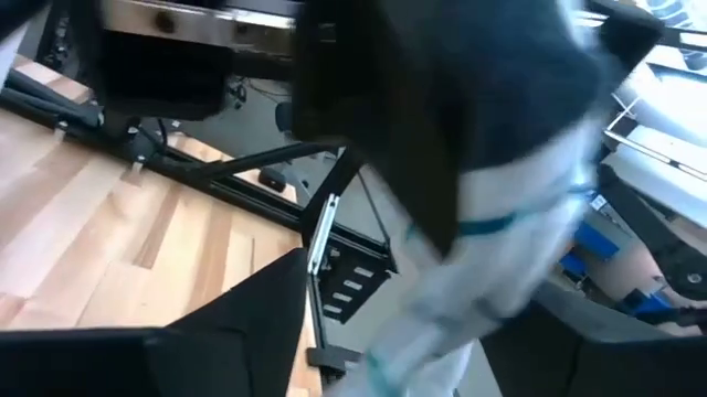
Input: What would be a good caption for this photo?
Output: A tilted close-up of blurred striped fabric in front of a wooden work surface and a black metal frame.
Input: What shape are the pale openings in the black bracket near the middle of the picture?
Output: Elongated slots
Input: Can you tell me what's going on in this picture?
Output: A blurry white cloth-like item with teal stripes and a dark section is close to the camera, between black gripper fingers, with a light wooden surface and black metal framing behind it.
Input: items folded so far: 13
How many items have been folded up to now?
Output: So far, 13 items have been folded.
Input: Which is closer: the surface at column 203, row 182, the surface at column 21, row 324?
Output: surface at column 21, row 324
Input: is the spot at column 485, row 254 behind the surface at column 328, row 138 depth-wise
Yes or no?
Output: no
